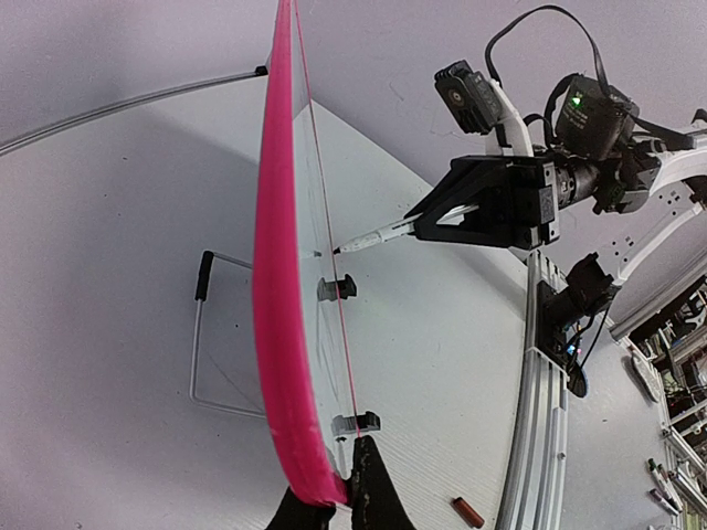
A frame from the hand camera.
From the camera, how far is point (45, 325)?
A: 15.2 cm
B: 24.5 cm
B
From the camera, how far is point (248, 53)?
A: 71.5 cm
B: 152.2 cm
A
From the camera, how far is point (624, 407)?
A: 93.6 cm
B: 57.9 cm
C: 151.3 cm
B
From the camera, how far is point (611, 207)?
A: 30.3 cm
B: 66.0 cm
A
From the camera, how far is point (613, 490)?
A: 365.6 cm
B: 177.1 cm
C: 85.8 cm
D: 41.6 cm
D
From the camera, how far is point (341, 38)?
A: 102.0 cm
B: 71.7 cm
B
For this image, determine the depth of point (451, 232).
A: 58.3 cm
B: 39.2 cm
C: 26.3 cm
C
